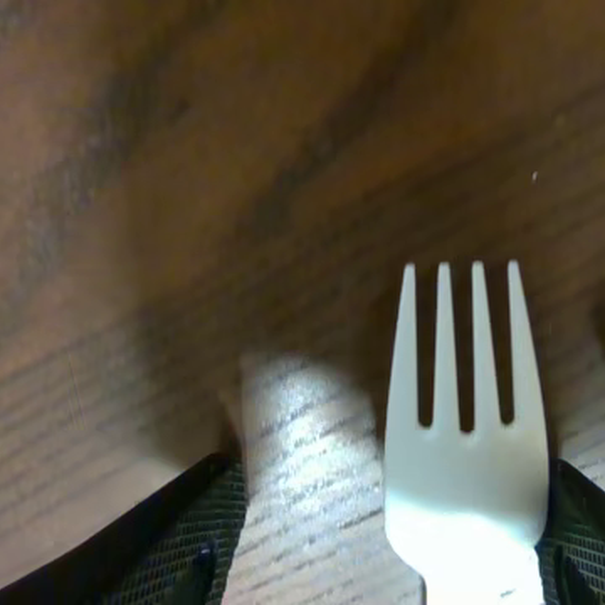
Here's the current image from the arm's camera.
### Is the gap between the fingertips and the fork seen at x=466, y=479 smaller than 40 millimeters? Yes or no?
Yes

